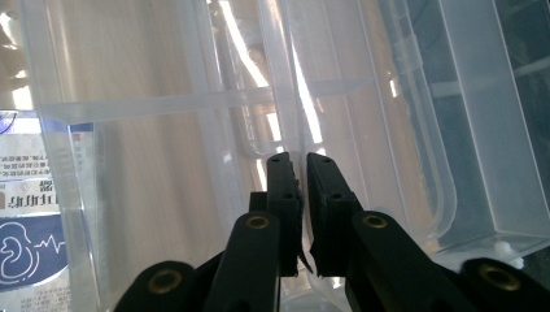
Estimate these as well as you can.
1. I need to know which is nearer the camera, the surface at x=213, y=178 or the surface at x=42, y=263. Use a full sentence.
Between the surface at x=213, y=178 and the surface at x=42, y=263, the one that comes first in depth is the surface at x=42, y=263.
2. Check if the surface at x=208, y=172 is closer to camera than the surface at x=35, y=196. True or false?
false
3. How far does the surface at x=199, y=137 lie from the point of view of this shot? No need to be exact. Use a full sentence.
The surface at x=199, y=137 sits 24 centimetres from the camera.
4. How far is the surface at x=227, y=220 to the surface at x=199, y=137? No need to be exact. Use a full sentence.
As the crow flies, the surface at x=227, y=220 to the surface at x=199, y=137 is 7 centimetres.
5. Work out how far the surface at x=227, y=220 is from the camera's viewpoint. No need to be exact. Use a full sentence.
The estimated depth of the surface at x=227, y=220 from the camera is 23 centimetres.
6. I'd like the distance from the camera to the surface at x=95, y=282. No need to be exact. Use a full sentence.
Looking through the camera, the surface at x=95, y=282 is about 20 centimetres away.
